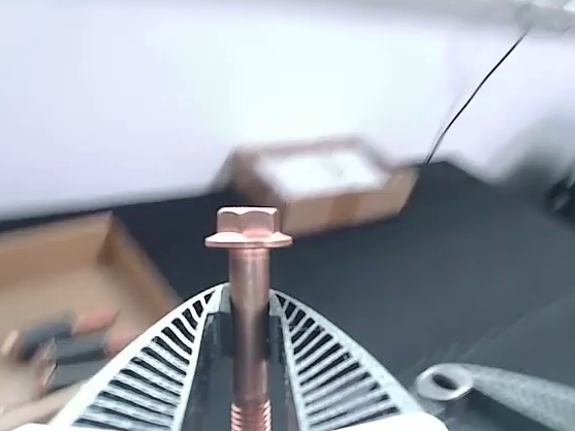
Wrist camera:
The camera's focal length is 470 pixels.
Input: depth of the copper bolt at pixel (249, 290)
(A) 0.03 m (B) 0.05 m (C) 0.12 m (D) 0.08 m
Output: (C)
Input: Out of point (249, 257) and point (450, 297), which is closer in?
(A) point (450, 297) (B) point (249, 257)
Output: (B)
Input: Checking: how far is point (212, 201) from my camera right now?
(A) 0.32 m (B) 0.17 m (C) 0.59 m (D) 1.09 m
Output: (C)
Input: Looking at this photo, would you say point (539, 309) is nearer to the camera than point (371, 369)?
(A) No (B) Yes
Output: (A)
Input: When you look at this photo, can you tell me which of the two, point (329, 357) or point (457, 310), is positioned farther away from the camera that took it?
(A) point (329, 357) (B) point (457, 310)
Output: (B)
